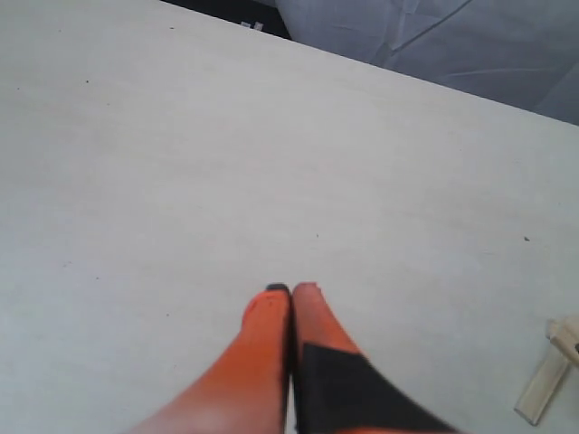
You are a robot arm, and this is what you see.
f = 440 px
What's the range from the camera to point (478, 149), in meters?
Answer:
0.526 m
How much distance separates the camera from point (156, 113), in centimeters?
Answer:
46.7 cm
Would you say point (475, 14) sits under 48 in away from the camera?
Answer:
Yes
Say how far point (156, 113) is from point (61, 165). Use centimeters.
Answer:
10.6 cm
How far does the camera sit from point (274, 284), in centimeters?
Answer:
38.8 cm
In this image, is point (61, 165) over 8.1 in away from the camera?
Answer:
Yes
